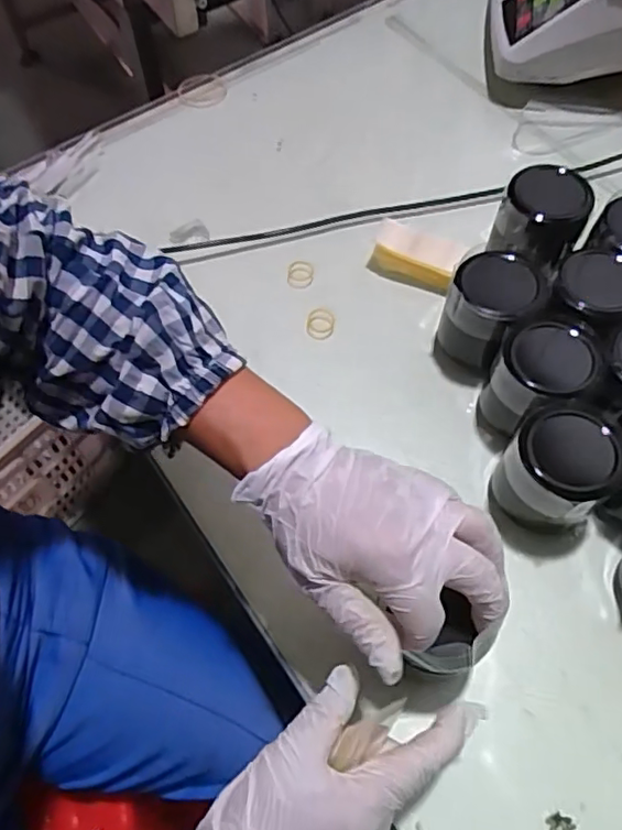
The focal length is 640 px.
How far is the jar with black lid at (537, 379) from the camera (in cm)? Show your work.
Endpoints: (477, 413), (598, 346)
True span: about 9.8 cm
Span in pixels = sqrt((598 - 477)^2 + (413 - 346)^2) = 138 px
Depth = focal length * true span / span in pixels = 640 * 9.8 / 138 = 45.4 cm
